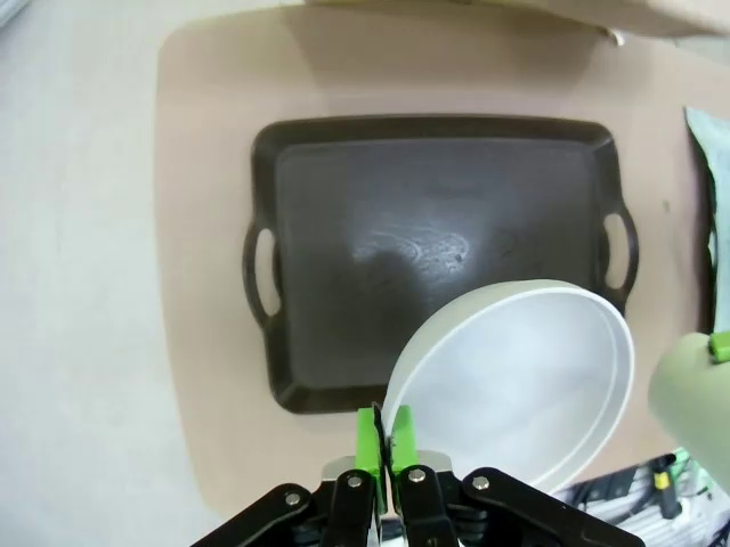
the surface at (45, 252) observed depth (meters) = 0.51
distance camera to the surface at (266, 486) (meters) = 0.43
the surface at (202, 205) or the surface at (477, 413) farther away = surface at (202, 205)
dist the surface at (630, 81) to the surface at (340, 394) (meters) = 0.58
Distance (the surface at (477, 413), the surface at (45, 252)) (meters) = 0.64
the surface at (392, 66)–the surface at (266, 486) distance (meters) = 0.49
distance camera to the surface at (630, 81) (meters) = 0.46
